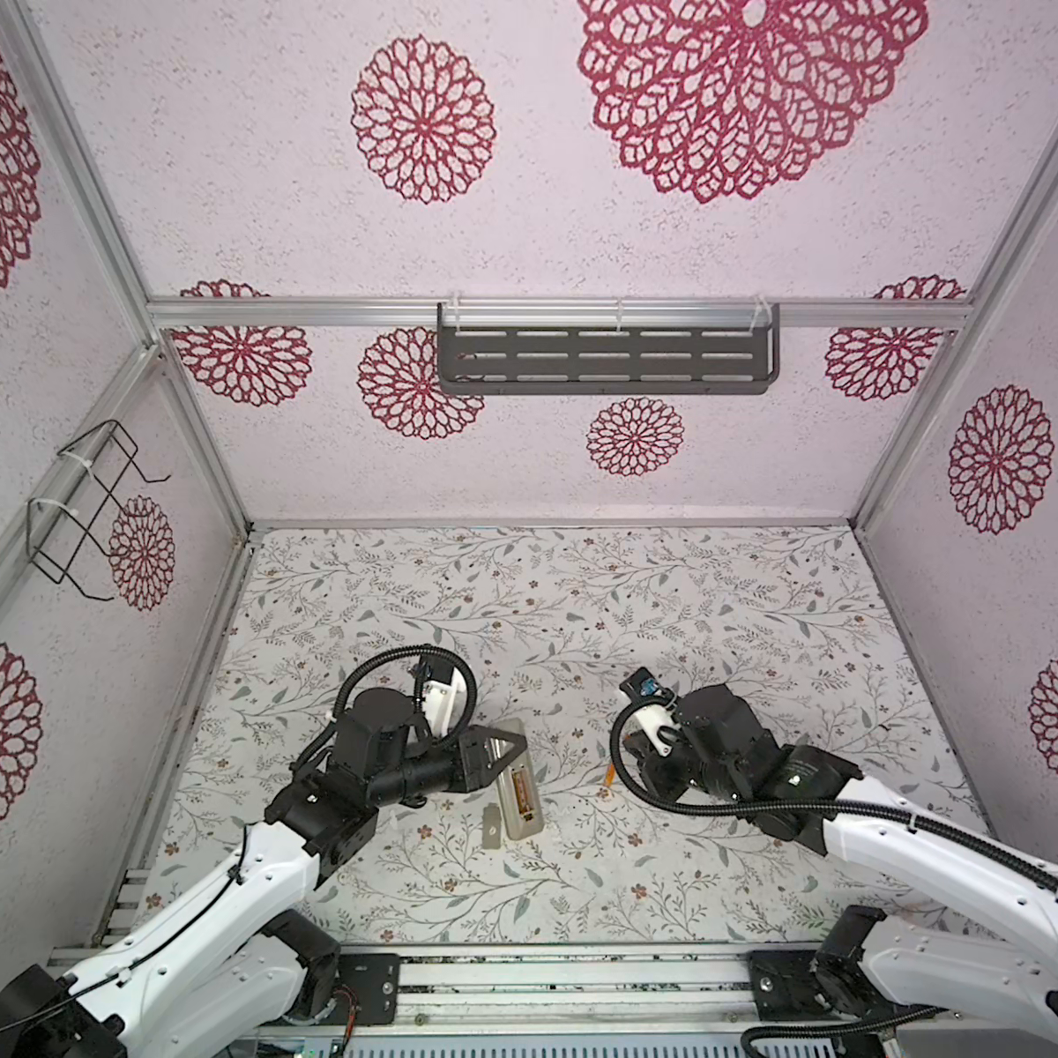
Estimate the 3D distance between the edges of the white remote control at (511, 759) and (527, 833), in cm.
8.3
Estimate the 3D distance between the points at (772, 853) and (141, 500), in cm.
101.2
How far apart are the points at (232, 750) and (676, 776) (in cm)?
63.5
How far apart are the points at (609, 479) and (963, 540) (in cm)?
57.3
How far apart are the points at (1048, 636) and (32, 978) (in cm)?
109.7
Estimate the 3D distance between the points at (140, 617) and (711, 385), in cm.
90.3
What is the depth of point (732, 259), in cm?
90.9
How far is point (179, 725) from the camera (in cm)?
101.4
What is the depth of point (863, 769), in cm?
92.8
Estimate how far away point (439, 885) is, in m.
0.830
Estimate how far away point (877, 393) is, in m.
1.081
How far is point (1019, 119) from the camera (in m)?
0.782
